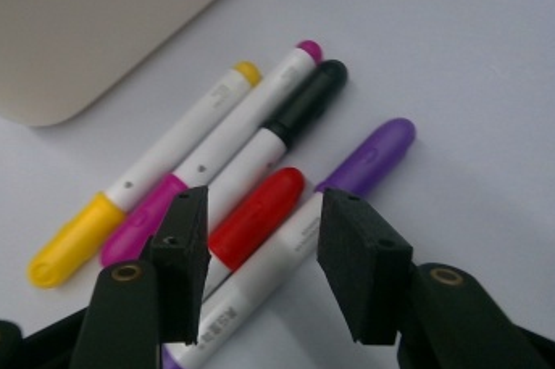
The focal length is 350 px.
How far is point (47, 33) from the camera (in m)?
0.14
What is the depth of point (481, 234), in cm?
13.3
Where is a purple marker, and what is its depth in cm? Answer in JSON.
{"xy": [265, 271], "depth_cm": 13.0}
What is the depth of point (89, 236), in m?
0.15
